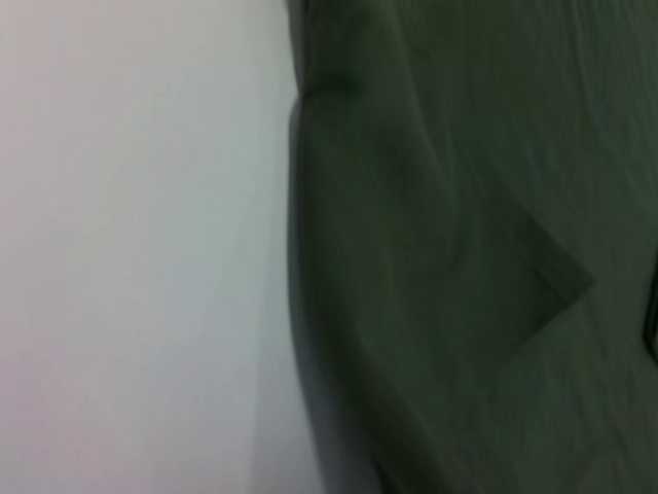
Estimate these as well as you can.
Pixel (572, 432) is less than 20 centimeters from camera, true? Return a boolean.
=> false
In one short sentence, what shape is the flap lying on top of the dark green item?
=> It is roughly triangular, ending in a pointed corner.
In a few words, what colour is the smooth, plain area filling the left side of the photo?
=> White or pale grey
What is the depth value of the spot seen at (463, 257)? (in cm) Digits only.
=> 25.8
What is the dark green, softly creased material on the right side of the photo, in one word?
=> Cloth
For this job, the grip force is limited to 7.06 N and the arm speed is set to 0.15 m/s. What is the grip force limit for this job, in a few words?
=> 7.06 N
